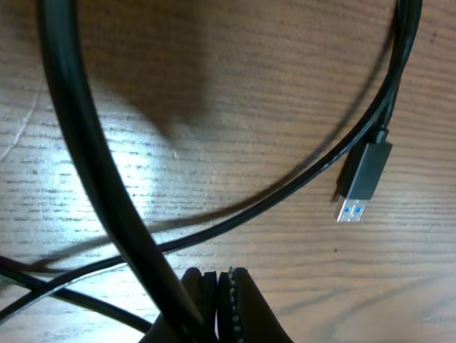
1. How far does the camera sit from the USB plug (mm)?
145 millimetres
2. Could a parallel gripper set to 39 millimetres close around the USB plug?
yes
